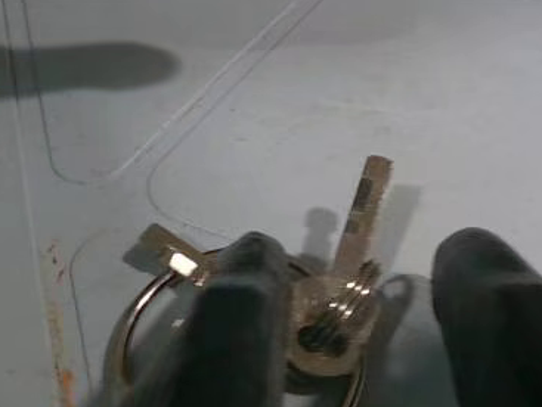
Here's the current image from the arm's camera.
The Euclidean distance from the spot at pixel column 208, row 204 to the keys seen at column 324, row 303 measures 33 mm.
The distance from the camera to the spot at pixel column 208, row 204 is 127 mm.
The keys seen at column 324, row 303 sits 112 mm from the camera.
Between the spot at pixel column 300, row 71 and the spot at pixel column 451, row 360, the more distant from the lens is the spot at pixel column 300, row 71.
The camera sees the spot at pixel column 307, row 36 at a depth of 160 mm.
